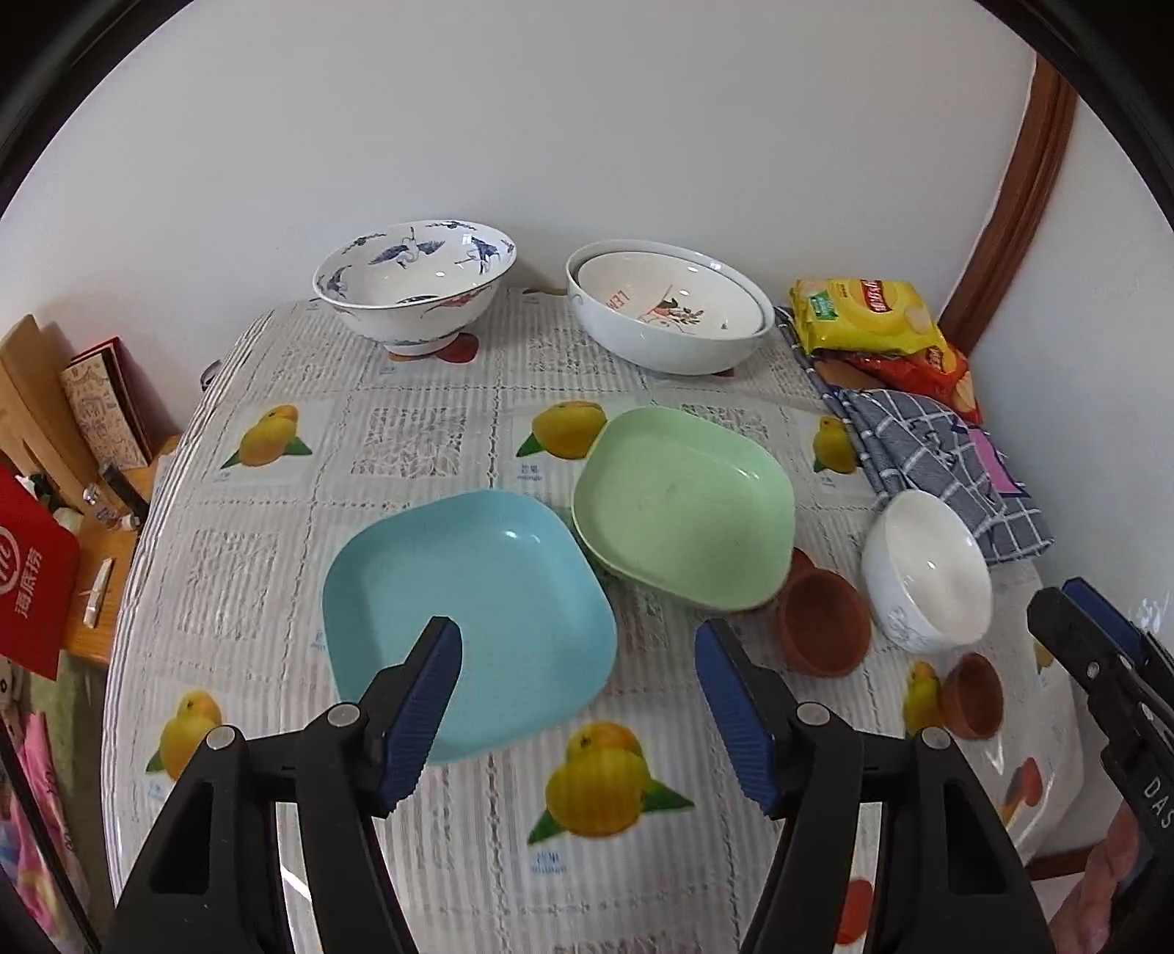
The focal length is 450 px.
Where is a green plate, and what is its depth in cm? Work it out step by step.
Pixel: (682, 505)
Edges: (585, 467), (791, 548)
Apparent size = √((791 − 585)² + (548 − 467)²) = 221 px
Real size ≈ 14.5 cm
Distance from the camera = focal length × real size ÷ apparent size = 450 × 14.5 ÷ 221 = 29.5 cm
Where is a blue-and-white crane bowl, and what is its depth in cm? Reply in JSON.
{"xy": [405, 286], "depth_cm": 38.9}
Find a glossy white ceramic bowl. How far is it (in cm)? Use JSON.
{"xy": [927, 577], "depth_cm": 27.2}
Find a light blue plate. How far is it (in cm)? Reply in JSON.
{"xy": [495, 561], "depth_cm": 25.5}
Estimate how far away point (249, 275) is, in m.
0.371
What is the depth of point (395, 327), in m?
0.306
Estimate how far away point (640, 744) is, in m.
0.216
